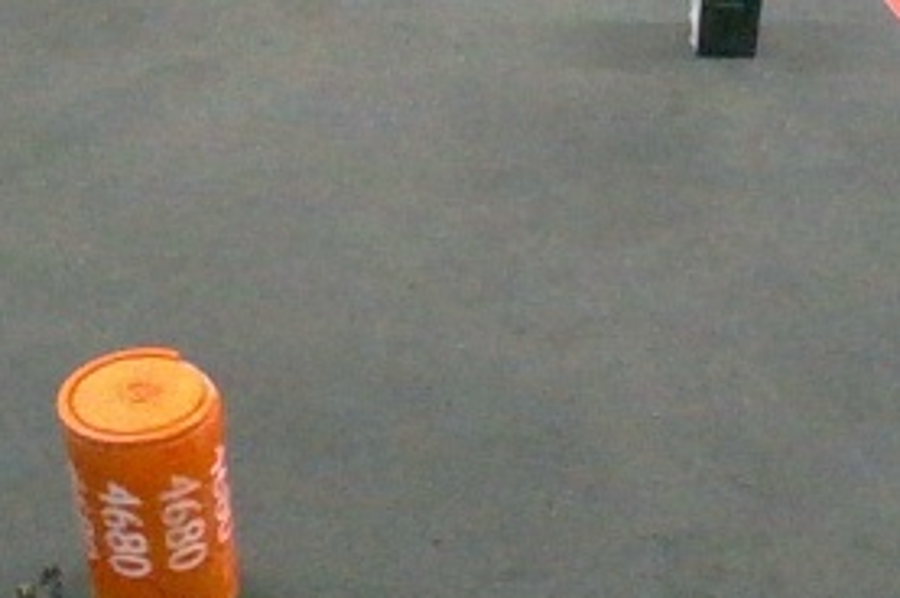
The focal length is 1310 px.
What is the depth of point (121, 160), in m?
0.72
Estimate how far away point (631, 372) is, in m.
0.54
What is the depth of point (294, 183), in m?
0.70
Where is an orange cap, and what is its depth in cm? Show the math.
Position in the image: (147, 498)
Endpoints: (78, 511), (228, 482)
Size in the image = √((228 − 78)² + (511 − 482)²) = 153 px
Actual size ≈ 4.3 cm
Distance from the camera = focal length × actual size / size in the image = 1310 × 4.3 / 153 = 36.8 cm
